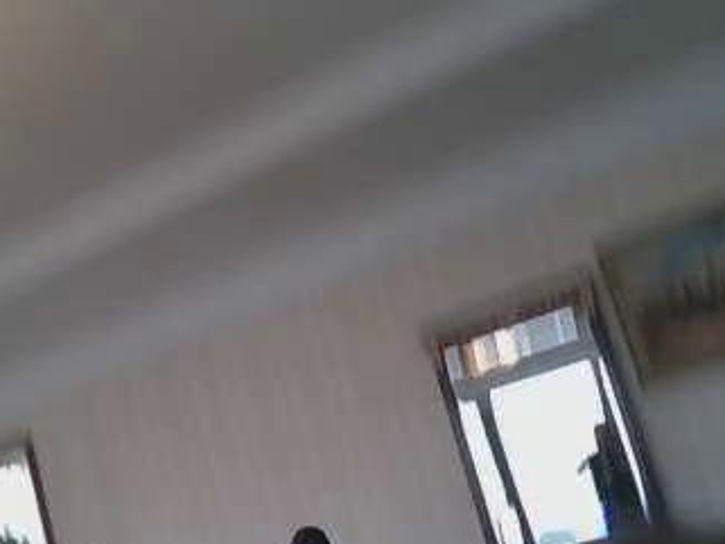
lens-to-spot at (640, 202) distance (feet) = 11.2
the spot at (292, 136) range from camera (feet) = 9.5
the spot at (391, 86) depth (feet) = 9.2
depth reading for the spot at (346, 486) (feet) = 12.2
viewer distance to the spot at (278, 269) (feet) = 12.9
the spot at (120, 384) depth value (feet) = 13.9
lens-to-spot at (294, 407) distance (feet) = 12.6
